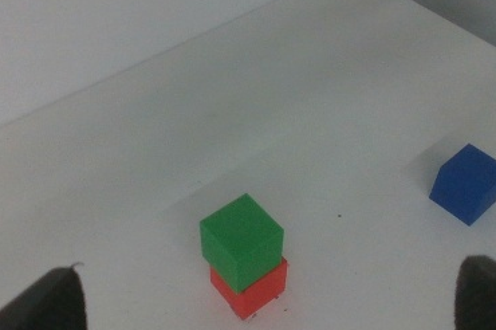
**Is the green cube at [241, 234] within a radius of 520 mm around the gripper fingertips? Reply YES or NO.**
YES.

